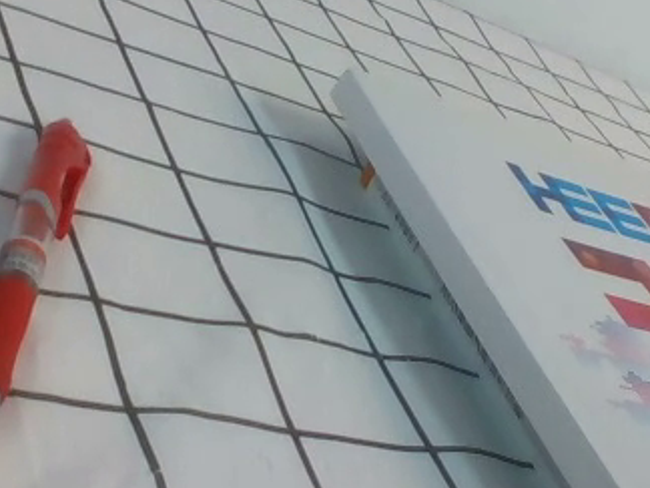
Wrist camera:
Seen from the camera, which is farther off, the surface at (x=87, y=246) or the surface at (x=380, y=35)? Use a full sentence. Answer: Comparing the surface at (x=380, y=35) and the surface at (x=87, y=246), the more distant object is the surface at (x=380, y=35).
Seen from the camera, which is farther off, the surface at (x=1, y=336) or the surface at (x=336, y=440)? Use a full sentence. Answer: Comparing the surface at (x=336, y=440) and the surface at (x=1, y=336), the more distant object is the surface at (x=336, y=440).
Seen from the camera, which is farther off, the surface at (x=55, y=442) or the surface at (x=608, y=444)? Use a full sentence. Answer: Comparing the surface at (x=608, y=444) and the surface at (x=55, y=442), the more distant object is the surface at (x=608, y=444).
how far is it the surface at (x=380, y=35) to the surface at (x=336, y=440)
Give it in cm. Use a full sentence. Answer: The direct distance between the surface at (x=380, y=35) and the surface at (x=336, y=440) works out to 34.9 cm.
